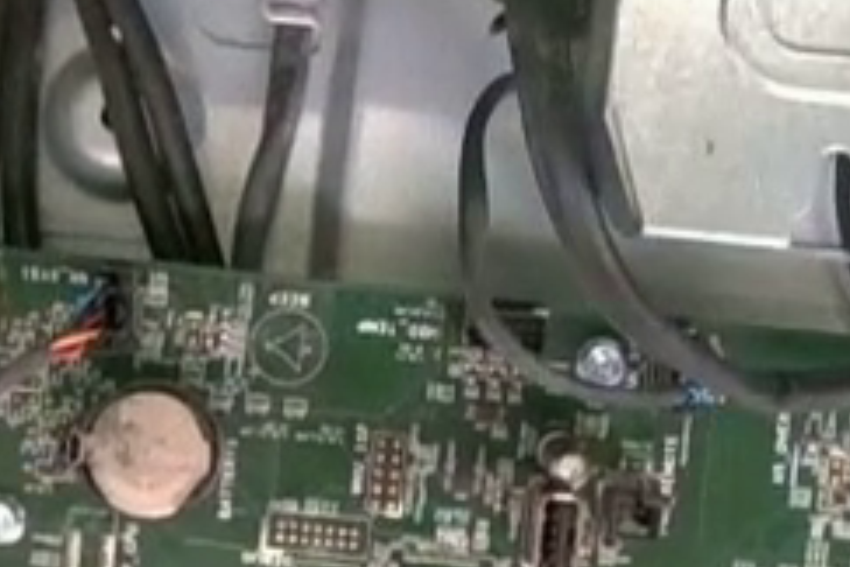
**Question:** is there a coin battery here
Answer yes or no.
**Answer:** yes

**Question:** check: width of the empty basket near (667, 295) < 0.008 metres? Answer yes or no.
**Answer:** The camera can't see the empty basket from here.

